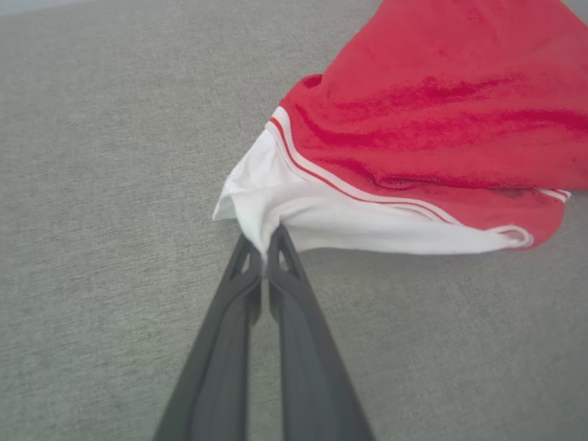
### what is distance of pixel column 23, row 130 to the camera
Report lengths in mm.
Around 196 millimetres.

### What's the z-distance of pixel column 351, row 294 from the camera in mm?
Its depth is about 173 millimetres.

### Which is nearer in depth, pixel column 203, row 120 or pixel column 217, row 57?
Pixel column 203, row 120 is closer.

